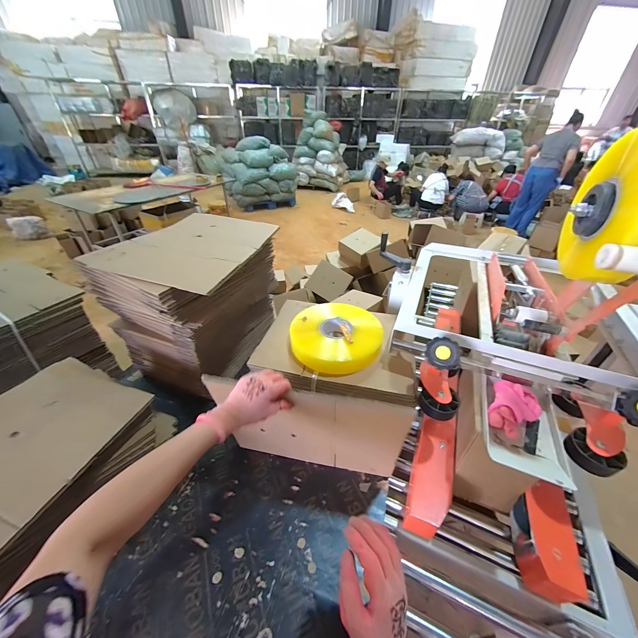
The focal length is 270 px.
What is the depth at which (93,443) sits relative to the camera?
0.54m

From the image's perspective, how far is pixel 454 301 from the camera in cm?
133.7

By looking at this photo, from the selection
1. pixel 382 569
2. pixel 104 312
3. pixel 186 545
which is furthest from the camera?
pixel 104 312

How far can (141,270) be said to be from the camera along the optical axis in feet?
2.41

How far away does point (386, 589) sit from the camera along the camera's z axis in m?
0.31

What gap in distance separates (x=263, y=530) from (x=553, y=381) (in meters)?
0.69

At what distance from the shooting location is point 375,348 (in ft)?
2.24

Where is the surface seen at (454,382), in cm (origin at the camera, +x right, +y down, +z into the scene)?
(40.9, 19.1, 80.8)

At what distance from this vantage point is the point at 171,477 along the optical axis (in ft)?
1.22

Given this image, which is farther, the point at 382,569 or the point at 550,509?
the point at 550,509

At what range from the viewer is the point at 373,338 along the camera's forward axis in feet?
2.28

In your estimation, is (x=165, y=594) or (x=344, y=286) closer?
(x=165, y=594)

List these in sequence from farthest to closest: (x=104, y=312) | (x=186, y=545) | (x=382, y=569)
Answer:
(x=104, y=312)
(x=186, y=545)
(x=382, y=569)

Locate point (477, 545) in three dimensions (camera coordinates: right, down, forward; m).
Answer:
(0.371, 0.530, 0.629)

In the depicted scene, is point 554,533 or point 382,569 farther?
point 554,533

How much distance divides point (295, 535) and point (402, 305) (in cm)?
59.5

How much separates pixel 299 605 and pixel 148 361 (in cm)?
74.7

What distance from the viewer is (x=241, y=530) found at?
1.974 ft

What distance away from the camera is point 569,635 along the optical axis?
20.80 inches

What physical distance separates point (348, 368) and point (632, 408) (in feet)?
1.65

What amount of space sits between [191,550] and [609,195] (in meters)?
0.97

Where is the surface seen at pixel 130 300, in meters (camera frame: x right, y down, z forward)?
(-0.514, -0.049, 0.731)

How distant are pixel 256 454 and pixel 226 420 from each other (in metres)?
0.36
